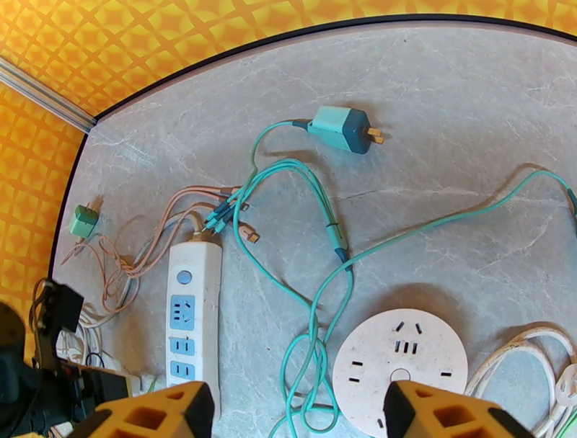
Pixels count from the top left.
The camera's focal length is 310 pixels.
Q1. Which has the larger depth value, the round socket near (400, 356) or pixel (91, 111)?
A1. It's pixel (91, 111).

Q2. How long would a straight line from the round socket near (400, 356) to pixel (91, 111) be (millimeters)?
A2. Looks like 773 mm.

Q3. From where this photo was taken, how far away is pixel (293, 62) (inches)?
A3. The depth is 13.4 in.

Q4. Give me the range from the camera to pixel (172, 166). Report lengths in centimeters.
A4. 37.1 cm or so.

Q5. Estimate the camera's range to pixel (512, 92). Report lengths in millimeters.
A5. About 225 mm.

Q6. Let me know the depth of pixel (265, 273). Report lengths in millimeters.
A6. It's about 277 mm away.

